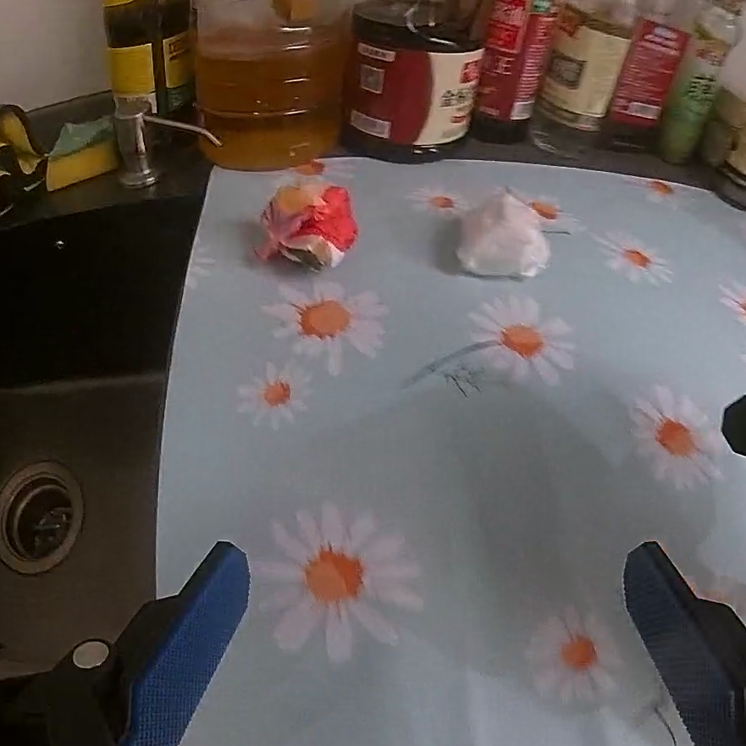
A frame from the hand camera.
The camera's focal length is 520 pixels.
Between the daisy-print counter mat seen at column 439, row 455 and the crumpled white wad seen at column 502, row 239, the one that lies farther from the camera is the crumpled white wad.
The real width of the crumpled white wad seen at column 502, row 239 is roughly 51 millimetres.
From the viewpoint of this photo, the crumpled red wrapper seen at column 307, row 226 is 260 millimetres away.
